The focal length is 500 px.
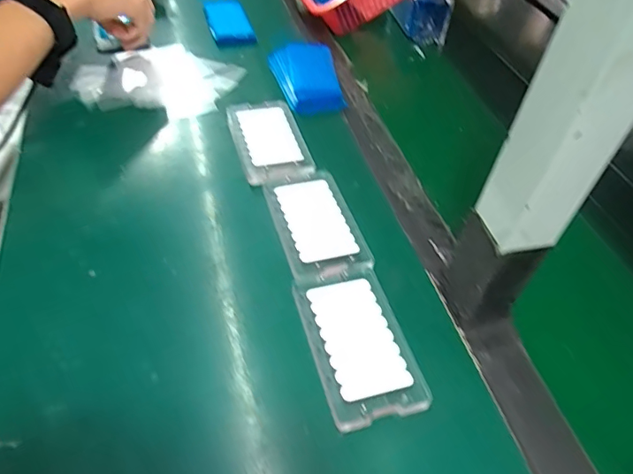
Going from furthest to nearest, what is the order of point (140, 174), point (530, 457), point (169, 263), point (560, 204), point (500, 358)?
point (140, 174) > point (169, 263) > point (500, 358) > point (530, 457) > point (560, 204)

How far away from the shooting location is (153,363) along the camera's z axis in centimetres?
36.0

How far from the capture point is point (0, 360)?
1.196 ft

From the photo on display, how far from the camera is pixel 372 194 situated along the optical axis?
19.36 inches

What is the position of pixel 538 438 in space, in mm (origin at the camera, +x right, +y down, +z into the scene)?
(152, 138, 346)

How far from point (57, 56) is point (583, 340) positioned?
1.932ft

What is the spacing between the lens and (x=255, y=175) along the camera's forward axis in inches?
19.68

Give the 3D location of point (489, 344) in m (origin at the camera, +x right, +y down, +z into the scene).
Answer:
(0.132, 0.082, 0.386)

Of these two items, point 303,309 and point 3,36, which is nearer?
point 303,309

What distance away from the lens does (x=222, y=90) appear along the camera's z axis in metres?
0.615

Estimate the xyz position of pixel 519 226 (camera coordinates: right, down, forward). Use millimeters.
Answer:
(126, -6, 312)

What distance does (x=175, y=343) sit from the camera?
36.9 centimetres

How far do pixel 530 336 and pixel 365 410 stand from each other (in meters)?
0.204

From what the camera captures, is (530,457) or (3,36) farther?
(3,36)

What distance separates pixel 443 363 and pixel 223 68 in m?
0.446

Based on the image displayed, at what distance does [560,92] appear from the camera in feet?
0.861

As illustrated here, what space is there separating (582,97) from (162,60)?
559 mm

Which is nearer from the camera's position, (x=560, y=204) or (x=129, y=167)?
(x=560, y=204)

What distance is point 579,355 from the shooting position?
1.453 ft

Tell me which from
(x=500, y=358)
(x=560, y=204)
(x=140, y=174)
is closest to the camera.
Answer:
(x=560, y=204)

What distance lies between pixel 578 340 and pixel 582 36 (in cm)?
29.4

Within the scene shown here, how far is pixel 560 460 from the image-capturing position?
337 mm

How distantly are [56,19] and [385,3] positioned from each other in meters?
0.447
